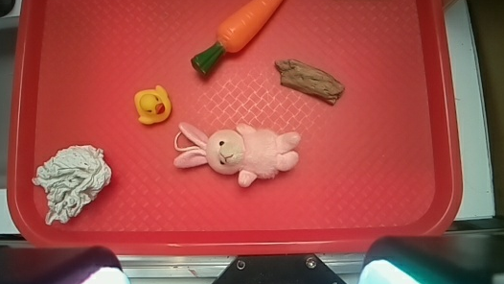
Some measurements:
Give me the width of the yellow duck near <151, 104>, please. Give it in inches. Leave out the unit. 1.2
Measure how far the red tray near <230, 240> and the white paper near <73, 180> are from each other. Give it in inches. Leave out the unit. 5.9
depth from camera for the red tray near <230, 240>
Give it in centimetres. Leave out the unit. 27.7
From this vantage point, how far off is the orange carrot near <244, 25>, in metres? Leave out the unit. 0.282
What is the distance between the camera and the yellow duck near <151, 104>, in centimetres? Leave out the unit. 27.6
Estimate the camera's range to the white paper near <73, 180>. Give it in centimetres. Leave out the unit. 27.7
